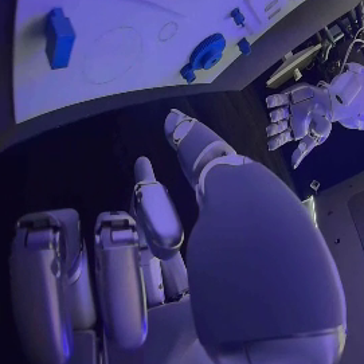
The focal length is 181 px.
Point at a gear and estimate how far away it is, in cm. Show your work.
Pixel: (205, 53)
Endpoints: (193, 68), (223, 37)
Apparent span = √((223 − 193)² + (68 − 37)²) = 43 px
Actual span ≈ 5.8 cm
Distance from the camera = focal length × actual span ÷ apparent span = 181 × 5.8 ÷ 43 = 24.4 cm
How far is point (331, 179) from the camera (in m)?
2.374
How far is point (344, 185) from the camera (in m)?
2.173
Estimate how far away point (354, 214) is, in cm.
167.5
